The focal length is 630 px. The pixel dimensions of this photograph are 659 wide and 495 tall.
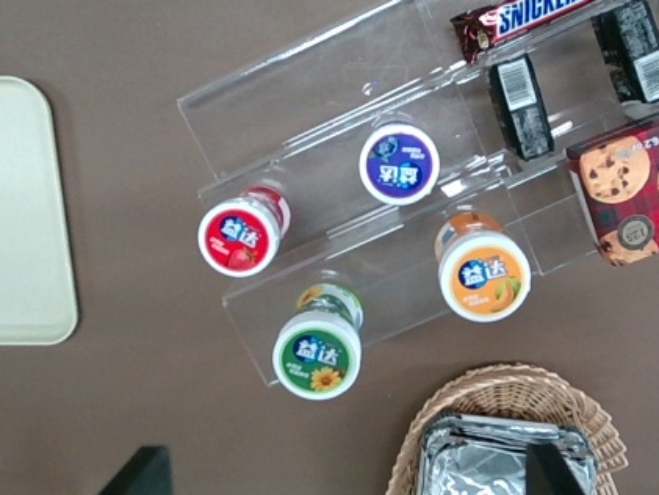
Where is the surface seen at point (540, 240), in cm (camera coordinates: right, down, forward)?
(16.1, -0.5, 46.1)

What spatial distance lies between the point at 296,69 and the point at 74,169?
9.08 inches

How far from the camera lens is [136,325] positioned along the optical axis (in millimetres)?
637

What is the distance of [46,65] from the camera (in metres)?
0.592

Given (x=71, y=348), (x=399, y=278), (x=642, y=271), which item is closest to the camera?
(x=399, y=278)

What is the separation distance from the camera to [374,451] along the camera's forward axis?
0.641 metres

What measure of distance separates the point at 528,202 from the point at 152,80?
352 millimetres

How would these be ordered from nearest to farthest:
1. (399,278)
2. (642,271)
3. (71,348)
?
(399,278), (642,271), (71,348)

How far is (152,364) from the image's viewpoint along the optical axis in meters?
0.646

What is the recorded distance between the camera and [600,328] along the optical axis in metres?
0.587

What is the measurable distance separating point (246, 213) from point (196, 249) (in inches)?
8.05

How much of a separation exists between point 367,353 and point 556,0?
359 mm

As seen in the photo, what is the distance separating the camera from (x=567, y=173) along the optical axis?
1.426 ft

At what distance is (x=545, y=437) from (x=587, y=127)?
287mm

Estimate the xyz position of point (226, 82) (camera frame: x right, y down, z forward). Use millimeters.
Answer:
(-92, -149, 569)

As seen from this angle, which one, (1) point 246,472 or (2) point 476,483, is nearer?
(2) point 476,483

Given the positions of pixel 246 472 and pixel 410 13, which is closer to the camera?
pixel 410 13

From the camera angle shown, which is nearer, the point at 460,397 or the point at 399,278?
the point at 399,278

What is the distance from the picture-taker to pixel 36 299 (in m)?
0.642

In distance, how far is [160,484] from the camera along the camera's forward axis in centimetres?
14.1

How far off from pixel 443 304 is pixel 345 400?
0.191 m

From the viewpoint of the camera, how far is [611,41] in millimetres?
435

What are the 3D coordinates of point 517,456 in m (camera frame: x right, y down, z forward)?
(0.169, 0.189, 0.550)
